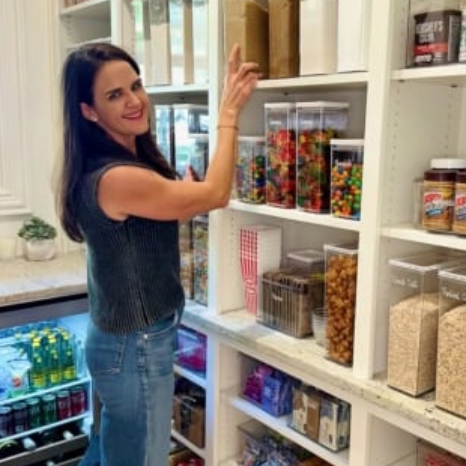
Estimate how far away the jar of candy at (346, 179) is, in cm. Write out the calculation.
Opposite edges: (347, 138), (344, 218)
Physical size: about 20.3 cm
Size in the image = sqrt((347 - 344)^2 + (218 - 138)^2) = 80 px
Focal length: about 590 px
Distance = focal length * physical size / size in the image = 590 * 20.3 / 80 = 149.7 cm
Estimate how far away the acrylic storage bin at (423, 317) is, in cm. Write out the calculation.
Opposite edges: (423, 253), (402, 393)
Physical size: about 33.1 cm
Size in the image = sqrt((423 - 402)^2 + (393 - 253)^2) = 142 px
Distance = focal length * physical size / size in the image = 590 * 33.1 / 142 = 137.5 cm
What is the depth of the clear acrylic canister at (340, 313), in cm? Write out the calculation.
Opposite edges: (343, 247), (337, 363)
Physical size: about 30.2 cm
Size in the image = sqrt((343 - 337)^2 + (363 - 247)^2) = 116 px
Distance = focal length * physical size / size in the image = 590 * 30.2 / 116 = 153.6 cm
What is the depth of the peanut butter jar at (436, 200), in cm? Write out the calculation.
Opposite edges: (439, 168), (435, 232)
Physical size: about 14.3 cm
Size in the image = sqrt((439 - 435)^2 + (232 - 168)^2) = 64 px
Distance = focal length * physical size / size in the image = 590 * 14.3 / 64 = 131.8 cm
